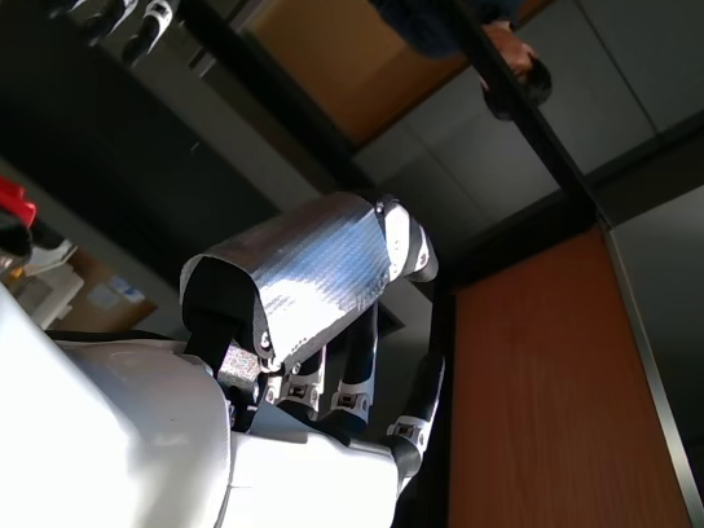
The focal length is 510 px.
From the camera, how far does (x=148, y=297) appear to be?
3.04 metres

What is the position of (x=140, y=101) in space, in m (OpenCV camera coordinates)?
(-0.964, -0.739, 2.295)

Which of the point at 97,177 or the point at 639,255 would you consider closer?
the point at 639,255

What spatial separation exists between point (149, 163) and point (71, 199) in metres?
0.56

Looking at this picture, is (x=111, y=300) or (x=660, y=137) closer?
(x=660, y=137)

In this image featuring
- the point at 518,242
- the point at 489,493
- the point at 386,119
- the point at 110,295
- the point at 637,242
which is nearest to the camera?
the point at 489,493

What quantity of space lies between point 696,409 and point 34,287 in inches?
164.98

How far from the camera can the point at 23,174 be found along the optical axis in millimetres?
2605

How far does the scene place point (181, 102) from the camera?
2193mm

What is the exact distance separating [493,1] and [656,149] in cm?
107.8

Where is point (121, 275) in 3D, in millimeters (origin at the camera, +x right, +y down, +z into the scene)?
(-1369, 66, 2964)

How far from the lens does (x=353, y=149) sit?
2.59 meters

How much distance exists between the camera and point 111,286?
3875 millimetres

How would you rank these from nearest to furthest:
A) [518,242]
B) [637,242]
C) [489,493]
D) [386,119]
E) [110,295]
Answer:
[489,493]
[518,242]
[637,242]
[386,119]
[110,295]

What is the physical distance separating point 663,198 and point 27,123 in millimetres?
2935

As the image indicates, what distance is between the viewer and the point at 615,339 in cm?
61.3

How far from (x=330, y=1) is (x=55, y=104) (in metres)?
1.42

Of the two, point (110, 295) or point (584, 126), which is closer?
point (584, 126)

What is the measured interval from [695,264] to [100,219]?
2.89 metres

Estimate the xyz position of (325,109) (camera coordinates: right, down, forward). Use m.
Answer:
(-0.134, -0.769, 2.546)

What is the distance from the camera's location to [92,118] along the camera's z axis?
95.78 inches

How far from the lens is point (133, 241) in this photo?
9.406 feet

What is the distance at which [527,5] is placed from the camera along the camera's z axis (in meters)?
1.93
